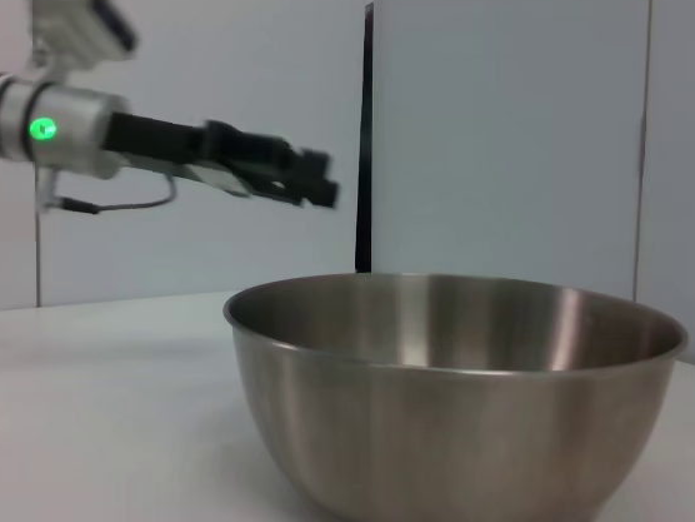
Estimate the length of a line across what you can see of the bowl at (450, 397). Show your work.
Physical size ≈ 17.2 cm
Edge pixels: (246, 398), (663, 398)
Apparent size = 663 - 246 = 417 px
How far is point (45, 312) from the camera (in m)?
0.784
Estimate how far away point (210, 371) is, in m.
0.583
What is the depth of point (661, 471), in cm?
41.4
